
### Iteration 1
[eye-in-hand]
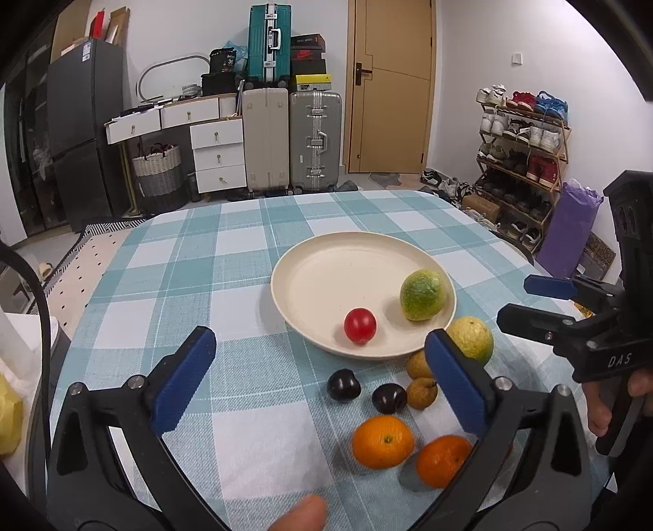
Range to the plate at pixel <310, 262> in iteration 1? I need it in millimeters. 352mm
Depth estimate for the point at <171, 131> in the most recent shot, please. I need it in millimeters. 1570mm

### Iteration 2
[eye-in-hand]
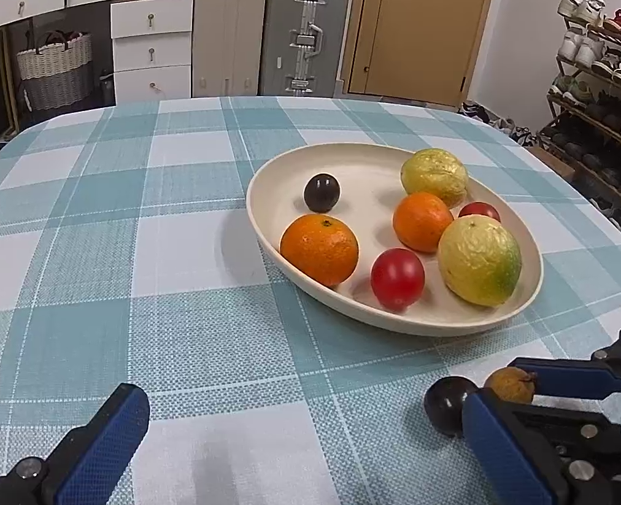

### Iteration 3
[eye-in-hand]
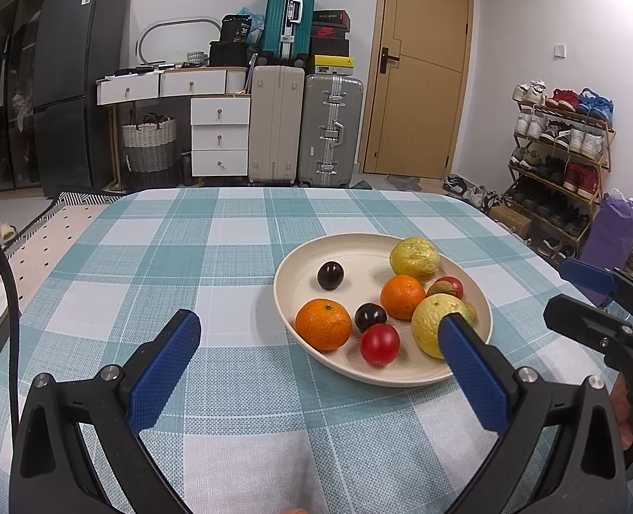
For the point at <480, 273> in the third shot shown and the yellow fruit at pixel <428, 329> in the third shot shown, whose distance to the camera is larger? The point at <480, 273> in the third shot shown
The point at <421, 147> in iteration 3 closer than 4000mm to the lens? Yes
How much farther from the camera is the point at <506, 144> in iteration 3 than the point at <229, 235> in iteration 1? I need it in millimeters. 1292mm
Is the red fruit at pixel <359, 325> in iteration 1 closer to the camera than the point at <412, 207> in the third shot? Yes
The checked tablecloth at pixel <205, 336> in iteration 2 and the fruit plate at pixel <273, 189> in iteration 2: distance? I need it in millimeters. 134mm
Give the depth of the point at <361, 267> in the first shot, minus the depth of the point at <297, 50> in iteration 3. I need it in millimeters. -1136mm
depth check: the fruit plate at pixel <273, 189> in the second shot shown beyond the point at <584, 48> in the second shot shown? No
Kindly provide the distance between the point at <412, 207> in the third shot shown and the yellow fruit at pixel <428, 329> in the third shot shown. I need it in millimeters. 388mm
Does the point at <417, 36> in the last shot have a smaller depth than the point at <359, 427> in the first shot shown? No
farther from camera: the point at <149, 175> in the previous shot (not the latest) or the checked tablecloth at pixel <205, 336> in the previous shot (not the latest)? The point at <149, 175> in the previous shot (not the latest)
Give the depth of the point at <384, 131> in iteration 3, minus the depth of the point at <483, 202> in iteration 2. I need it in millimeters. 1830mm
